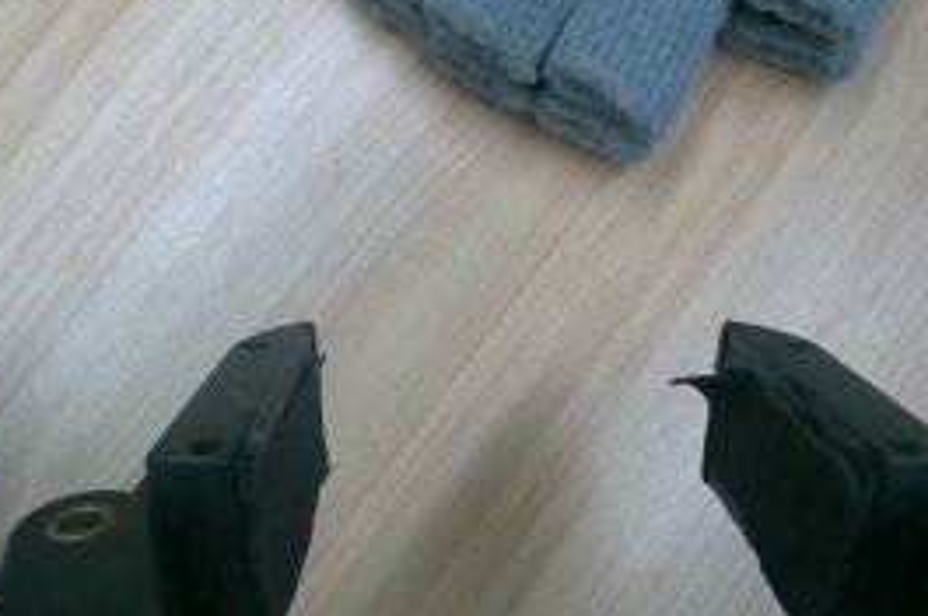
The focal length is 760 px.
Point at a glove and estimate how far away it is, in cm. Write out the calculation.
Position in the image: (803, 19)
Edge pixels: (726, 26), (873, 26)
Apparent size = 873 - 726 = 147 px
True size ~ 2.7 cm
Distance = focal length * true size / apparent size = 760 * 2.7 / 147 = 14.0 cm
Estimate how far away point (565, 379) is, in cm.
14.3
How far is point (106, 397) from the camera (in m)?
0.139
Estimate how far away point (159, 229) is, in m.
0.144
